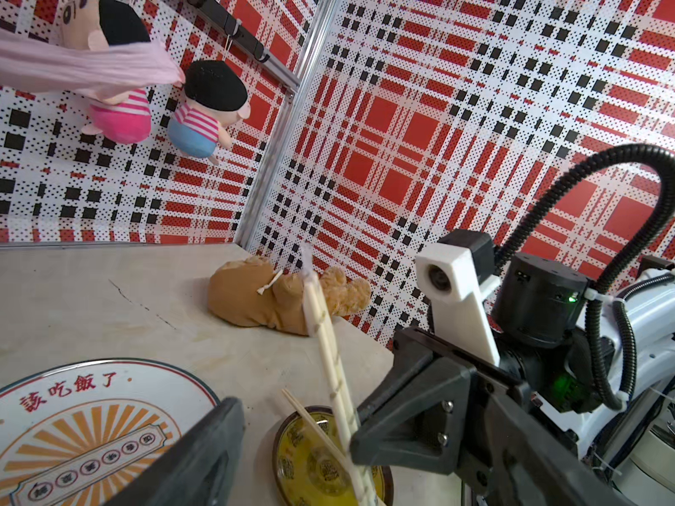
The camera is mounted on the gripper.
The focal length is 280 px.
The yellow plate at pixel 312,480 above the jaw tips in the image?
no
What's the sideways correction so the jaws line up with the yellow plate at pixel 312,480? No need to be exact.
6 centimeters left
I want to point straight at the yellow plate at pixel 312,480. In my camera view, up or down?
down
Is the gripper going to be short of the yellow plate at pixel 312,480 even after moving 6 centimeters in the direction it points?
yes
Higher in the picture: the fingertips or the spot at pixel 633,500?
the fingertips
